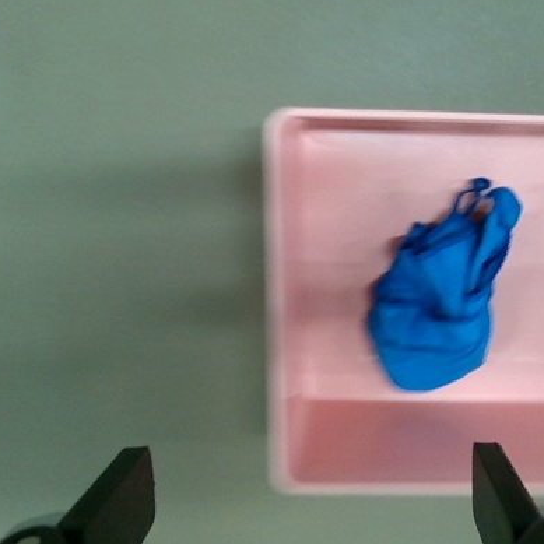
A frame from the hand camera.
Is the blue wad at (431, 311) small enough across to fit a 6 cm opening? nope
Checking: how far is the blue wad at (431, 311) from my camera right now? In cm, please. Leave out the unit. 38.8
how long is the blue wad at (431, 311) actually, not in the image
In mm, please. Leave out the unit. 155
